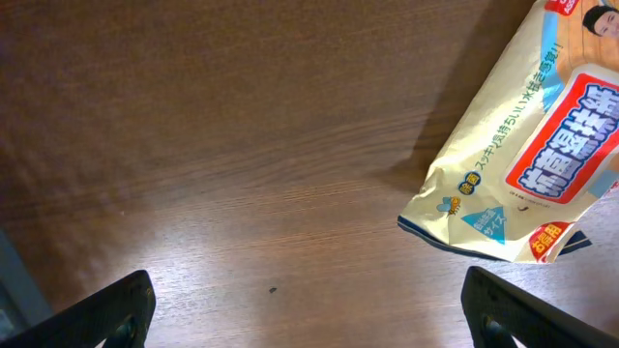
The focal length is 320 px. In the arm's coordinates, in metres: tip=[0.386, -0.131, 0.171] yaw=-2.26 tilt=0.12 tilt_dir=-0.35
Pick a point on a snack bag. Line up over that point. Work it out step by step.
Snack bag: pixel (525, 165)
Where the gripper would land: (318, 143)
Offset right in the picture ≈ 0.149 m
Offset up in the picture ≈ -0.003 m
Picture right, in the arm's axes = (cos(yaw), sin(yaw)) = (cos(-2.26), sin(-2.26)) = (-0.636, -0.772)
Picture up, in the arm's axes = (-sin(yaw), cos(yaw)) = (0.772, -0.636)
Move = offset right × picture right + offset up × picture up = 0.149 × (-0.636, -0.772) + (-0.003) × (0.772, -0.636) = (-0.097, -0.113) m
Goal = tip + move = (0.386, -0.131) + (-0.097, -0.113) = (0.289, -0.244) m
Distance to move = √((-0.097)² + (-0.113)²) = 0.149 m
Lined up before the move (within 0.02 m)? 0.149 ≥ 0.02, so no
